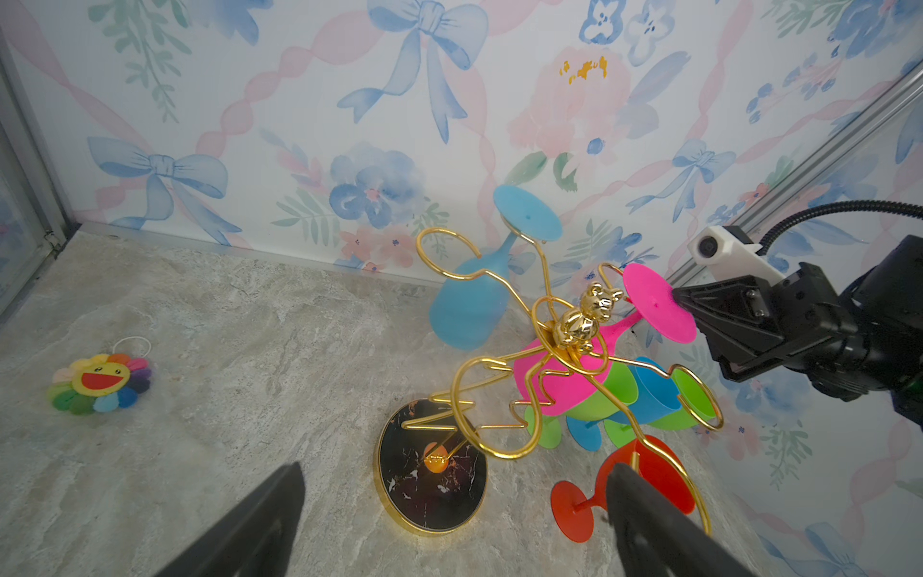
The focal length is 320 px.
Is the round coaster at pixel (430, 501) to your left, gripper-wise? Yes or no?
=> Yes
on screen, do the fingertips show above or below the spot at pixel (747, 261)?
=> Below
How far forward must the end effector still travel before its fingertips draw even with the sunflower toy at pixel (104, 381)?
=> 20.0 centimetres
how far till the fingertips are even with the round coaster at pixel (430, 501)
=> 18.4 centimetres
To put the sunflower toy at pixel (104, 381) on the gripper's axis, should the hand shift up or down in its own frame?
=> Down
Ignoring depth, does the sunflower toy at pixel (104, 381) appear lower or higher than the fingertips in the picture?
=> Higher
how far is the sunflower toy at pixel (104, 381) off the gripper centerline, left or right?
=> Left 35.2 centimetres
